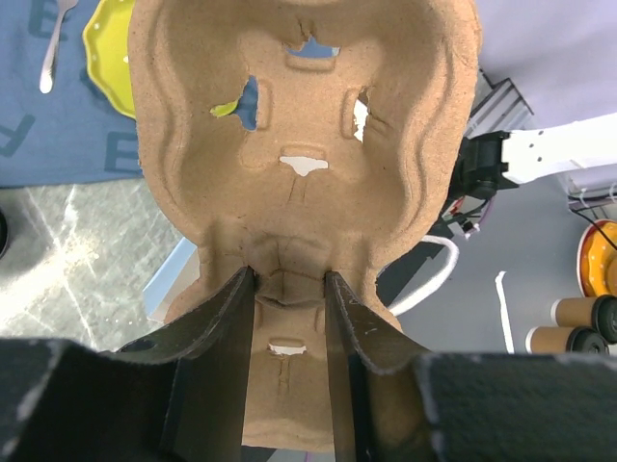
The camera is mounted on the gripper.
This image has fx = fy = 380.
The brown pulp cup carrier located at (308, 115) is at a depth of 15.3 centimetres.
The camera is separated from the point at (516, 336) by 69.4 centimetres.
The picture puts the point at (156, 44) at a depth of 11.2 centimetres.
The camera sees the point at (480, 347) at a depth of 65.9 centimetres.
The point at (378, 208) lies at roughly 14.2 centimetres from the camera.
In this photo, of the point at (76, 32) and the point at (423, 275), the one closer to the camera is the point at (76, 32).
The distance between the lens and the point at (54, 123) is 44.0 centimetres.
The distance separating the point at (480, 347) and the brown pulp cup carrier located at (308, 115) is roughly 64.1 centimetres.
